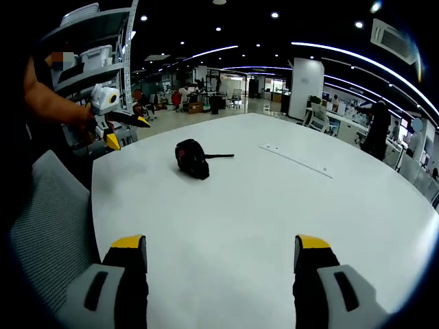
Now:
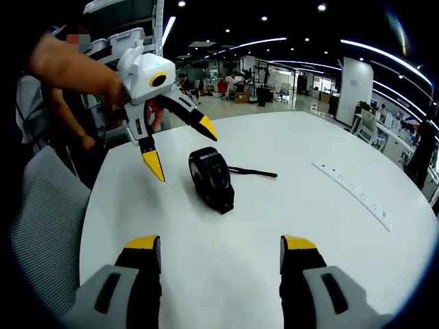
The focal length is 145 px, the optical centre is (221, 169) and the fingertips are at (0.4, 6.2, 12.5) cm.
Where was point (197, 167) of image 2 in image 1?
[184, 150]
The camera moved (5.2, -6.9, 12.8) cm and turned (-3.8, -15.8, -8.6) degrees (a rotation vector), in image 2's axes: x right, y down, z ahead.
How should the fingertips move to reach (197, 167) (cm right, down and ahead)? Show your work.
Match in image 1: (184, 150)
Lens distortion: small
Without the rotation = (184, 150) rotated by (3.8, 15.8, 8.6) degrees = (228, 138)
Shift in x = 228 − 197 = 31 px
Pixels from centre = 228 − 221 = 7 px
Depth = (focal length × move right − pixels from centre × move ahead) ÷ shift = (145 × 5.2 − 7 × 12.8) ÷ 31 = (754 − 89.6) ÷ 31 = 664.4 ÷ 31 = 21.4 cm
Right of the camera = (x − centre x) × depth ÷ focal length = (197 − 221) × 21.4 ÷ 145 = -3.5 cm
Down from the camera = (y − centre y) × depth ÷ focal length = (167 − 169) × 21.4 ÷ 145 = -0.3 cm
From the fingertips = (right, down, depth) − fingertips = (-3.5, -0.3, 21.4) − (0.4, 6.2, 12.5) = (-3.9, -6.5, 8.9) cm
Between the fingers? no
